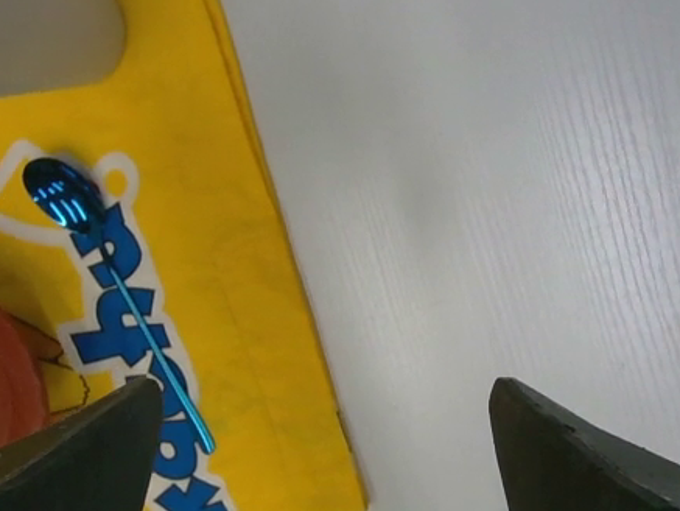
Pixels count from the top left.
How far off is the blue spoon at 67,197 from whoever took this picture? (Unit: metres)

0.355 m

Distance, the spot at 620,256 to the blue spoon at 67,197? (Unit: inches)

12.1 in

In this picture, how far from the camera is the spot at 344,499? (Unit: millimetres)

378 mm

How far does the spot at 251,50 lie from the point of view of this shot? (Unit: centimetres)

33.6 cm

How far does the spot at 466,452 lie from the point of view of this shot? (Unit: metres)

0.357 m

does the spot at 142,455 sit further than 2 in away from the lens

yes

